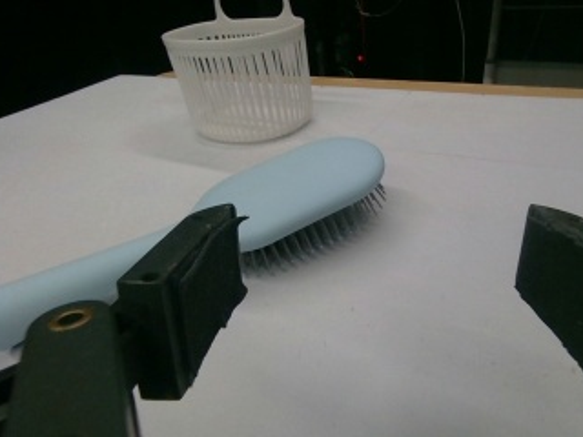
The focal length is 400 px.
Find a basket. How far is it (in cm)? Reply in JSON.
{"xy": [239, 82], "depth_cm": 33.4}
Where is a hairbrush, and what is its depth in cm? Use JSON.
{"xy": [272, 206], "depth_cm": 20.6}
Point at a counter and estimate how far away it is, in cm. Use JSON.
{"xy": [470, 210], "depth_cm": 25.4}
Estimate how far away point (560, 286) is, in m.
0.083
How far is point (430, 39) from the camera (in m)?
1.594
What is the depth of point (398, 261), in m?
0.222
